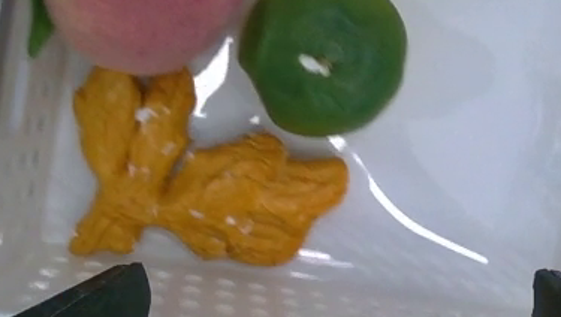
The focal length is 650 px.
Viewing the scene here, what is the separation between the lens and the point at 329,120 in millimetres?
278

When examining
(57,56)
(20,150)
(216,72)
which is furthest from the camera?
(216,72)

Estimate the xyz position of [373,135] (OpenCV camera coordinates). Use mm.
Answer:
(48, -12, 327)

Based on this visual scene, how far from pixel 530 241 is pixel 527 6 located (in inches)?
5.00

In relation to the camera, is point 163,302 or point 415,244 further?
point 415,244

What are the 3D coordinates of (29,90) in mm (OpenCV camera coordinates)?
(-98, -27, 272)

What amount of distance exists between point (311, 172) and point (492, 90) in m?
0.108

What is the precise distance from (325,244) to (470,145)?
9.2cm

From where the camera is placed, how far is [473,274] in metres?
0.341

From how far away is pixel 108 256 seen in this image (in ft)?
1.032

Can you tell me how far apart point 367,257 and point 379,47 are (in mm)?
119

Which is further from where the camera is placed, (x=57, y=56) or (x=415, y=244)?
(x=415, y=244)

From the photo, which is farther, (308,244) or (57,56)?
(308,244)

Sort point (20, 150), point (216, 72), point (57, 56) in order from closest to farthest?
point (20, 150) < point (57, 56) < point (216, 72)

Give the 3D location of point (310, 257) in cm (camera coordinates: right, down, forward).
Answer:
(1.6, 5.1, 33.3)

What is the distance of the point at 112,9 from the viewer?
24.0cm

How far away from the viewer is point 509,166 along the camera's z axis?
335mm

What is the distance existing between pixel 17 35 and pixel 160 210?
0.312 feet

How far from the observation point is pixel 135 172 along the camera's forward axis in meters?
0.300

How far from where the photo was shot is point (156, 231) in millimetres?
323

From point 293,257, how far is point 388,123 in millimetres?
83

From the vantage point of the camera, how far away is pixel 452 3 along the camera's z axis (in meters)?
0.324

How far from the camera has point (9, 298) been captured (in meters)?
0.254
